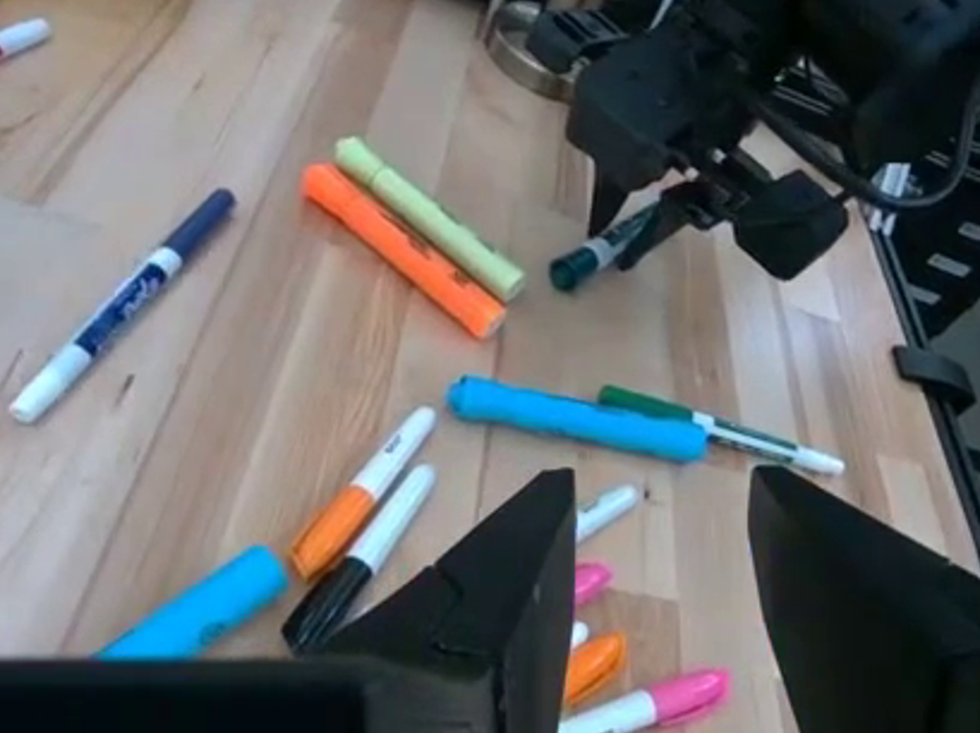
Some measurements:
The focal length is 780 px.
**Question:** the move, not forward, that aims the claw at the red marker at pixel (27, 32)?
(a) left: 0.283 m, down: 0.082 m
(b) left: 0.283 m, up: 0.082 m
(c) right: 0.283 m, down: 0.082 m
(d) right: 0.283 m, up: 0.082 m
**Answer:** b

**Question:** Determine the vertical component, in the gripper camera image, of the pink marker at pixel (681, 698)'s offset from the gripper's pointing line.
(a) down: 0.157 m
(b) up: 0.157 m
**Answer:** a

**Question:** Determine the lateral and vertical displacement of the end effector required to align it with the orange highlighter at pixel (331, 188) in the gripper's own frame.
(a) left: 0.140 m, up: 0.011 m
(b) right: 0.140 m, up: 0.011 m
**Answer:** a

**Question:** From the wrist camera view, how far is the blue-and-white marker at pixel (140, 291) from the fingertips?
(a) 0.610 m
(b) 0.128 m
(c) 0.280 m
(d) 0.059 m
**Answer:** c

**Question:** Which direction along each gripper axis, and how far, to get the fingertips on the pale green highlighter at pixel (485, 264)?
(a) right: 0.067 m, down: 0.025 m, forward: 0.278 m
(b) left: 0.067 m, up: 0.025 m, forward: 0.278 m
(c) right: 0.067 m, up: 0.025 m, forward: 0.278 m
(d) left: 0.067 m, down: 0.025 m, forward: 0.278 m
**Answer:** d

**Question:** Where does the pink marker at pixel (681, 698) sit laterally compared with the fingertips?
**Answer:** Right: 0.020 m.

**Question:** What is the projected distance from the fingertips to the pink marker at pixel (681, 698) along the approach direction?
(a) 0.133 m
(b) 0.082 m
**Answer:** a

